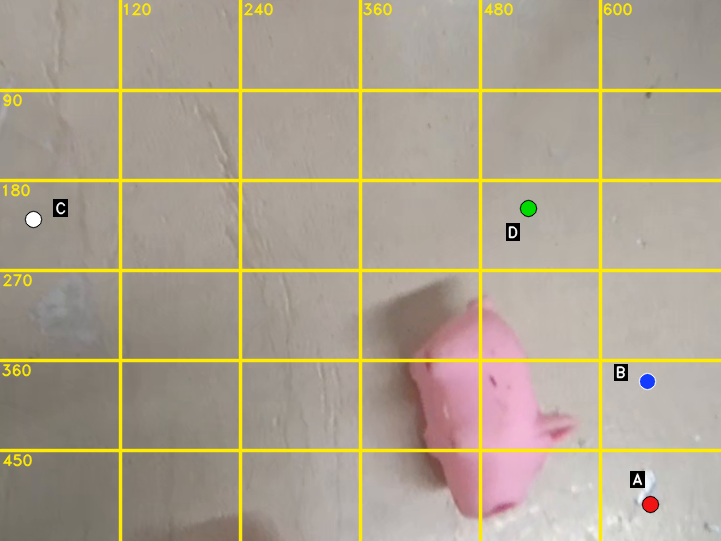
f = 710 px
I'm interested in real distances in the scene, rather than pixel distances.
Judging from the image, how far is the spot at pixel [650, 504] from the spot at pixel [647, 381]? 33 mm
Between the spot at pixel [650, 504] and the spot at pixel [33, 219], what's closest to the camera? the spot at pixel [33, 219]
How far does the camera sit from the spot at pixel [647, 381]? 219 mm
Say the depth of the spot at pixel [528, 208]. 216 mm
